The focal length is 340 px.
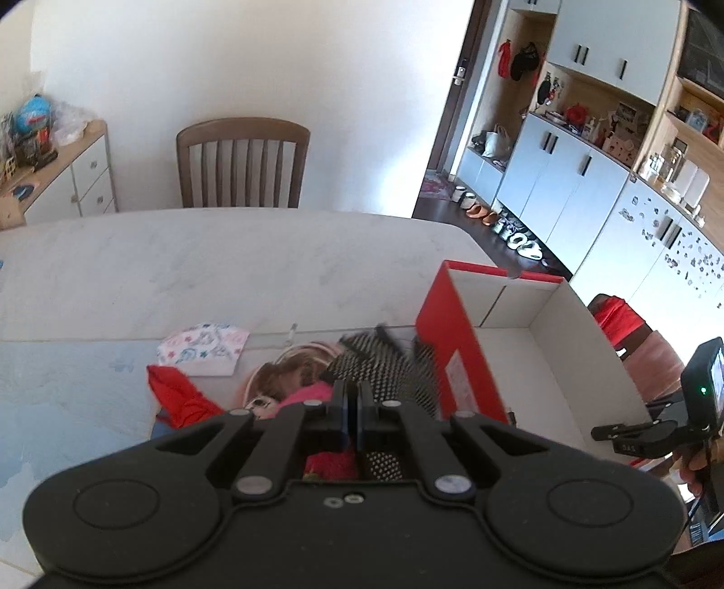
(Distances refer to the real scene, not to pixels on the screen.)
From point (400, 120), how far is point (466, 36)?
6.332 ft

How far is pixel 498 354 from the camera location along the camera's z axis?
1.322 ft

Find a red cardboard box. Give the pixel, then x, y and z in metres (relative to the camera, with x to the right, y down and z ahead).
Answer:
(457, 358), at (0.093, 0.049, 0.296)

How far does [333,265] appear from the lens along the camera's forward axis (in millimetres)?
472

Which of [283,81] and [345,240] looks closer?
[345,240]

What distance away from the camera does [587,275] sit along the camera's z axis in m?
1.631

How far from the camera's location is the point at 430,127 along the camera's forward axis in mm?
1133

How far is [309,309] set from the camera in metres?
0.401

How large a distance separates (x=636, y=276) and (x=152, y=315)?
6.420ft

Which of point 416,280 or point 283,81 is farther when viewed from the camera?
point 283,81

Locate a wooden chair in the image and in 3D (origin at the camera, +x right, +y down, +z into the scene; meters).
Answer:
(242, 163), at (-0.377, -0.464, 0.986)

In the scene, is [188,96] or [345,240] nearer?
[345,240]

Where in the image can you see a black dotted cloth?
[385,367]

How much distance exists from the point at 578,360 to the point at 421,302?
0.748 feet

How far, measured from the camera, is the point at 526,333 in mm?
443

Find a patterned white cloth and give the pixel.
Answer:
(204,349)

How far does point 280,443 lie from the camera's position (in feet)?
0.243

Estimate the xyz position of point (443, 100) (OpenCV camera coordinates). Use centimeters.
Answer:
(32.6, -77.1, 106.0)

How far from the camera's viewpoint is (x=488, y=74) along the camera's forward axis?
211.9 centimetres

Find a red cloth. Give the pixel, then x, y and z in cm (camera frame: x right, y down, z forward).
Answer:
(181, 399), at (-14.6, 7.8, 24.3)

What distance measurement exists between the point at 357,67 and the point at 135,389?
110.2cm

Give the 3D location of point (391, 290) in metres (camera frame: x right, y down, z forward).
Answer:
(0.046, -0.020, 0.457)
